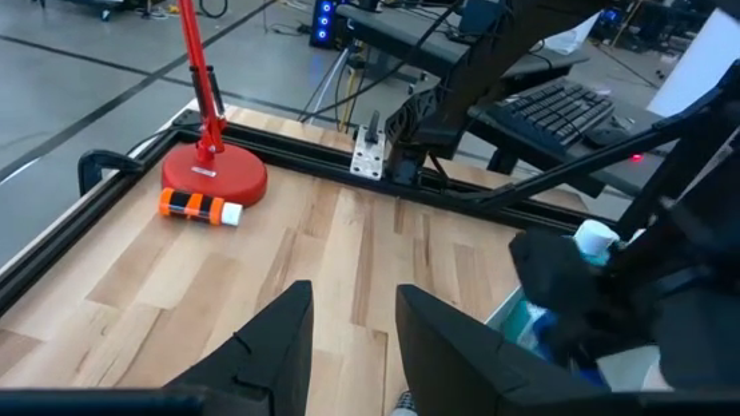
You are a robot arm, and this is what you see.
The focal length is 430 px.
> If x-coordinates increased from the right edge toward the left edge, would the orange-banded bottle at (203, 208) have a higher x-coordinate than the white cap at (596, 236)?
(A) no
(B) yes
B
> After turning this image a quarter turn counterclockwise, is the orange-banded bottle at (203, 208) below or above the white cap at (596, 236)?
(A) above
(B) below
B
